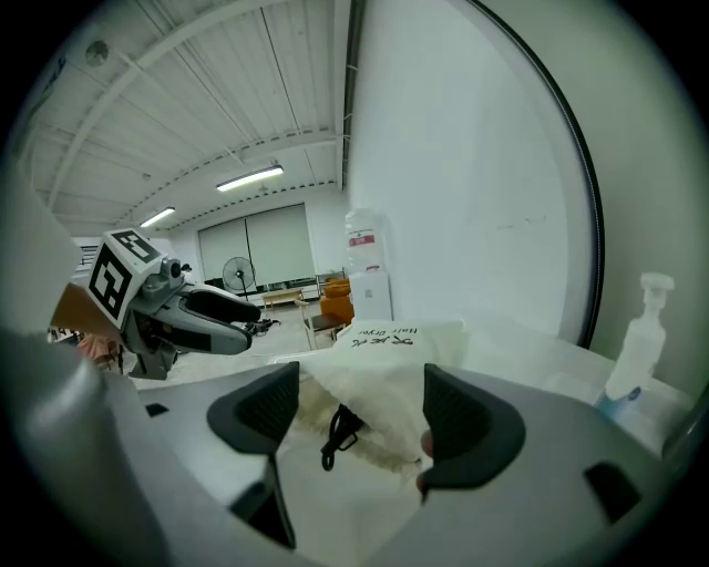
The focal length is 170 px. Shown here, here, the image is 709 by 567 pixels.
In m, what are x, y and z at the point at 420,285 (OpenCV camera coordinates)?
(0.283, 0.011, 0.732)

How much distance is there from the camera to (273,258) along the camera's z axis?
4.24 metres

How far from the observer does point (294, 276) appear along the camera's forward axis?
434.0 centimetres

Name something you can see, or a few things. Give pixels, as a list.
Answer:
- black cord (335, 426)

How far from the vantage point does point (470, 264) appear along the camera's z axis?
0.40 meters

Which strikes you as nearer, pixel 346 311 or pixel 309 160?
pixel 346 311

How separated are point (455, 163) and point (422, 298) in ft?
1.76

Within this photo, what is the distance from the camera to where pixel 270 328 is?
9.095 ft

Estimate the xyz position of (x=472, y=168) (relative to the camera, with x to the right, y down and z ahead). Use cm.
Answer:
(27.2, -27.1, 30.7)

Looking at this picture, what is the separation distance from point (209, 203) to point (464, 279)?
17.640 ft

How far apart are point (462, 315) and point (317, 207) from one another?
442.1 cm

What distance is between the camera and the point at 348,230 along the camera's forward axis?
1.26 m

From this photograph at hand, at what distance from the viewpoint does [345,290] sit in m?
2.00

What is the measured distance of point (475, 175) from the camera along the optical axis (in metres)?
0.30

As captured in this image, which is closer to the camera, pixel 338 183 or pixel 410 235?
pixel 410 235

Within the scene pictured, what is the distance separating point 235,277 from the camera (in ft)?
11.69

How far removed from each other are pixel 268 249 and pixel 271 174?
90.99 inches

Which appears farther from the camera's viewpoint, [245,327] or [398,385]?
[245,327]
